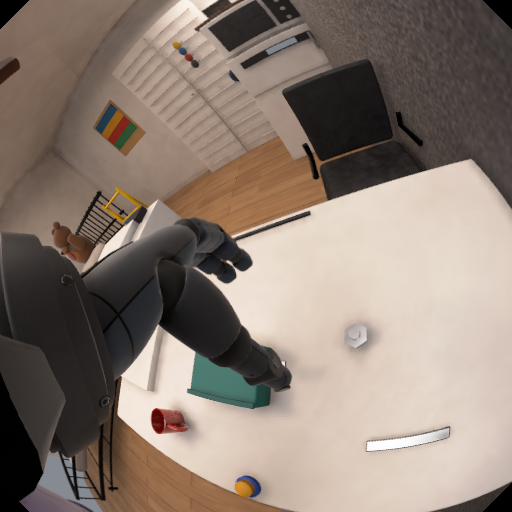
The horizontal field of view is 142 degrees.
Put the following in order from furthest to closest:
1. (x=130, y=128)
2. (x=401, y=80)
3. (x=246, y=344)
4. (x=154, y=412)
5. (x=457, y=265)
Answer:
(x=130, y=128) → (x=401, y=80) → (x=154, y=412) → (x=457, y=265) → (x=246, y=344)

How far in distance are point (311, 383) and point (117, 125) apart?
4.02m

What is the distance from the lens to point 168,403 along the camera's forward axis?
40.6 centimetres

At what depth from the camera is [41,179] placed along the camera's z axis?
2.31 m

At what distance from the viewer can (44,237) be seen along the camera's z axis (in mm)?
2368

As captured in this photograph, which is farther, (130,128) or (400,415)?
(130,128)

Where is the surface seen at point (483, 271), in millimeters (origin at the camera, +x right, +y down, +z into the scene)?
(371, 25, 186)

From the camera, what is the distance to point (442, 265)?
0.794ft

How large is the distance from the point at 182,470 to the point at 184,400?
1411mm

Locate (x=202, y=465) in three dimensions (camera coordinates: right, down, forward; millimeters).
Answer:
(-115, 452, 268)

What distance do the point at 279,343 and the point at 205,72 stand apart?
9.226ft

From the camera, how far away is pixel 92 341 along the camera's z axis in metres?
0.03

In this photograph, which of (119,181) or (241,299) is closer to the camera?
(241,299)

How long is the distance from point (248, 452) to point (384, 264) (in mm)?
422

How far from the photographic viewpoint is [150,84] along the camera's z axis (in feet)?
5.89

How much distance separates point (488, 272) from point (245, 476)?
1.795 feet

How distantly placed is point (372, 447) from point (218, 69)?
3016mm

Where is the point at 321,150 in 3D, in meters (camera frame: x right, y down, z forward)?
(0.301, -0.485, 0.829)

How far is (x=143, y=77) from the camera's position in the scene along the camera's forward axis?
1.69m

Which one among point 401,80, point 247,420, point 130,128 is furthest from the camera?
point 130,128

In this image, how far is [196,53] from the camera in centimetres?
151.6

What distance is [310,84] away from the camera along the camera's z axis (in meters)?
0.58

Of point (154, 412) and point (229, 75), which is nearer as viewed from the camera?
point (154, 412)
